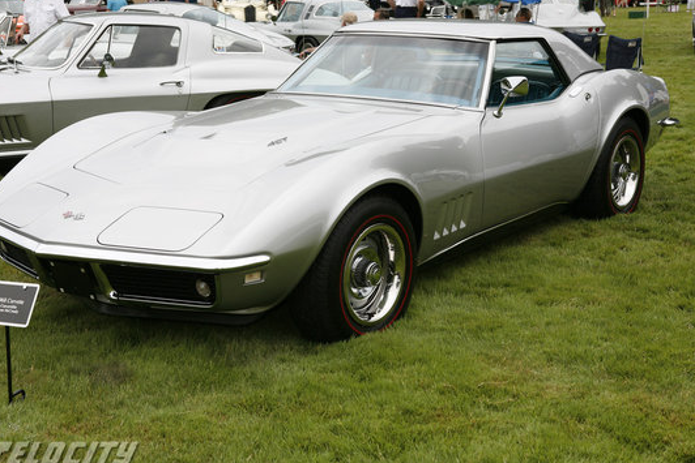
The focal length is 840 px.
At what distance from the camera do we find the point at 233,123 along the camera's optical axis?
171 inches

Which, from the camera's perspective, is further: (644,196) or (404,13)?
(404,13)

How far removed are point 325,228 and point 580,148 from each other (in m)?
2.41

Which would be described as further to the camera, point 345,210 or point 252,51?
point 252,51

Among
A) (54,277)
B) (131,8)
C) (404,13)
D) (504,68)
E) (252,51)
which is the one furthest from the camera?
(404,13)

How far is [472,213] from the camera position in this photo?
444 cm

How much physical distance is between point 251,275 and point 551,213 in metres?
2.62

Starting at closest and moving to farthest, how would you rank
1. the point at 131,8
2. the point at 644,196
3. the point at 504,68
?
the point at 504,68 → the point at 644,196 → the point at 131,8

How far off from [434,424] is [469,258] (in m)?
2.09

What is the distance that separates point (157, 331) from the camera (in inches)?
155

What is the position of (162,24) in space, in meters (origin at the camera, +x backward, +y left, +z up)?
(-7.47, 1.66, 1.86)

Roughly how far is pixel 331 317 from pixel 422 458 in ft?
3.06

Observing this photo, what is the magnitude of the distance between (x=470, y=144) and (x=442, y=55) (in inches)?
27.6

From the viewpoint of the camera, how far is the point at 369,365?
356cm

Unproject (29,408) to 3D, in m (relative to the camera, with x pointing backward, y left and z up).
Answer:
(-3.16, 1.21, -0.68)

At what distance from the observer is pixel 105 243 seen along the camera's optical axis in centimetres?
330

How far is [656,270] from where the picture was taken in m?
4.86

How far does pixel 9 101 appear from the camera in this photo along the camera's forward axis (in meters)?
6.69

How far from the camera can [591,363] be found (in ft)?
11.9

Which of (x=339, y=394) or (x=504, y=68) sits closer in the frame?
(x=339, y=394)

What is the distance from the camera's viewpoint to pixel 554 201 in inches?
205

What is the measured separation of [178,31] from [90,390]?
4856 mm

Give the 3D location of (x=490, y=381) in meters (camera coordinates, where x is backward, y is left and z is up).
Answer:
(-3.43, -0.59, -0.62)
